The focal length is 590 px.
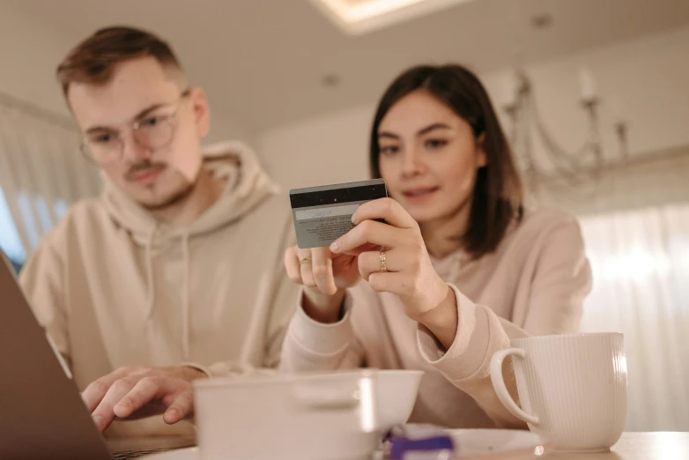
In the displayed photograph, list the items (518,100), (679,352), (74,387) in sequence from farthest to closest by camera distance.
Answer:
(679,352) > (518,100) > (74,387)

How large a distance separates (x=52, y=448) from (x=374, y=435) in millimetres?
257

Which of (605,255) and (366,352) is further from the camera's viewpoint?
(605,255)

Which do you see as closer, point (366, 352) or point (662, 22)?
point (366, 352)

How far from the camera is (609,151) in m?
3.37

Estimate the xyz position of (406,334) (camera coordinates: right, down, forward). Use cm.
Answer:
(10, 17, 96)

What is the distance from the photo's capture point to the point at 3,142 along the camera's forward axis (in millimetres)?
2549

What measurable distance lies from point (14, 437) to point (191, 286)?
2.40 ft

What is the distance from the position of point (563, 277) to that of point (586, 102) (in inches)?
67.5

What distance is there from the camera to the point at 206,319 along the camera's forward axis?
3.75 feet

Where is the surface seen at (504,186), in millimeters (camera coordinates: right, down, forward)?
(291, -79, 1064)

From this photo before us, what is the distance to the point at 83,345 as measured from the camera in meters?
1.13

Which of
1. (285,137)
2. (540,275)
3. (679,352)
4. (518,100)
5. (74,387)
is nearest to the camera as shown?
(74,387)

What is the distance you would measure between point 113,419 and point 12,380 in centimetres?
13

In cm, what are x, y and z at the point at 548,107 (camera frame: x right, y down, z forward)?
(123, -74, 354)

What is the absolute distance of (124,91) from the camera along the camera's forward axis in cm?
108

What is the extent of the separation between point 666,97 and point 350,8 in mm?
1841

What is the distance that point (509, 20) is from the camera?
301 centimetres

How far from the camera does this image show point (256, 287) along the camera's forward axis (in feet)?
3.81

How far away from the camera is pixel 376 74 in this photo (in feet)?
11.6

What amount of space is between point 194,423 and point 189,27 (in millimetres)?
2697

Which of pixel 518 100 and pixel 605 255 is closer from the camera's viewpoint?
pixel 518 100

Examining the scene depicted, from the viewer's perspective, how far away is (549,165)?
3.51 m
